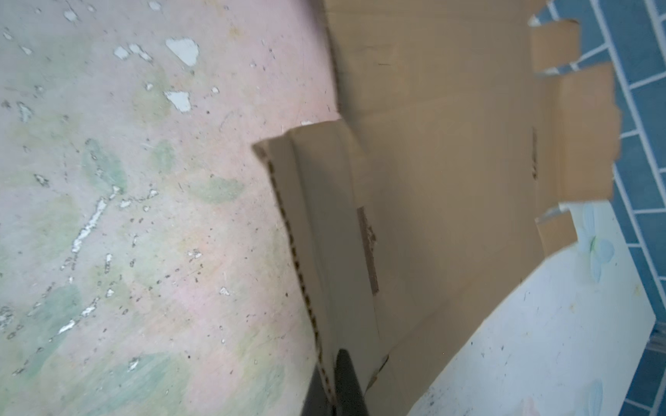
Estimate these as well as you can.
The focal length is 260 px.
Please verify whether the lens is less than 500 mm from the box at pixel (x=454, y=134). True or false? true
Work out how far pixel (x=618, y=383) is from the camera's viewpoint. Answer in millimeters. 381 mm
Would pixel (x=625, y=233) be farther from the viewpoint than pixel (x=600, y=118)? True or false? true
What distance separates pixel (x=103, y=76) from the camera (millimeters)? 166 mm
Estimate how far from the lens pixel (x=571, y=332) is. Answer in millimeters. 344 mm
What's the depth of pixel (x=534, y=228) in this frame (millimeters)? 307 mm
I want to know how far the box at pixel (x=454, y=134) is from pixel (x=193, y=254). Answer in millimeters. 221 mm
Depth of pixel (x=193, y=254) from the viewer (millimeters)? 176 mm
